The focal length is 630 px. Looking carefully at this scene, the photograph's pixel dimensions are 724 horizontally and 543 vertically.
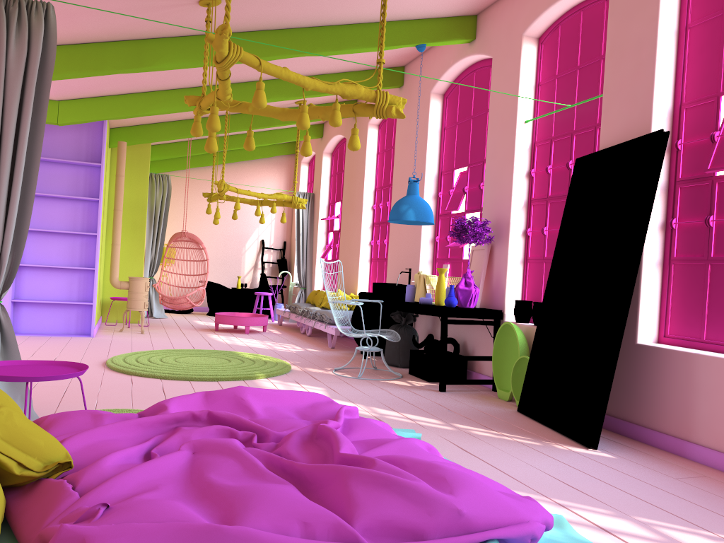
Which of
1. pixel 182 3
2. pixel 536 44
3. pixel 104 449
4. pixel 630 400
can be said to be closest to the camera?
pixel 104 449

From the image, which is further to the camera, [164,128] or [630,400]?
[164,128]

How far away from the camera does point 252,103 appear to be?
4137mm

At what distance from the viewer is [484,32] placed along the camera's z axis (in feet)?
22.9

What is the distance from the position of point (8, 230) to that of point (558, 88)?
16.0ft

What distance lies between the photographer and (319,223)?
12.9 m

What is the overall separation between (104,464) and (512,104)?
5.49 m

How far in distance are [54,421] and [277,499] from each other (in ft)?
4.38

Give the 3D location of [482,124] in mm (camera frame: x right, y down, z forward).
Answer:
(1412, -1804, 7346)

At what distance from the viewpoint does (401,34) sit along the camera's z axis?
685 centimetres

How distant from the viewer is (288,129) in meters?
12.6

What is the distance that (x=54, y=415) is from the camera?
8.92ft

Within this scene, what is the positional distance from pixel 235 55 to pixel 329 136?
337 inches

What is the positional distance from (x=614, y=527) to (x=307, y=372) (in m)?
4.22

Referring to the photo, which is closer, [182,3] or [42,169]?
[182,3]

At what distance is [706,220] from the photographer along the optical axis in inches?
171

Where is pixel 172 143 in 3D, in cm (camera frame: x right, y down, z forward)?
(-357, -256, 1185)

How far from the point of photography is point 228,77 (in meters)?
4.31

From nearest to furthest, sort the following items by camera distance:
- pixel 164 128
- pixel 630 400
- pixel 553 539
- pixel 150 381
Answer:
1. pixel 553 539
2. pixel 630 400
3. pixel 150 381
4. pixel 164 128

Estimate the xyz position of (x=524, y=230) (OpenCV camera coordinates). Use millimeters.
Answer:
(1656, -487, 6372)

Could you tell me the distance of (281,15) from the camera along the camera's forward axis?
6007 millimetres

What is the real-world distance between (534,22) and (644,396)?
3737 mm

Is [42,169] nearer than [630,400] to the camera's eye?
No
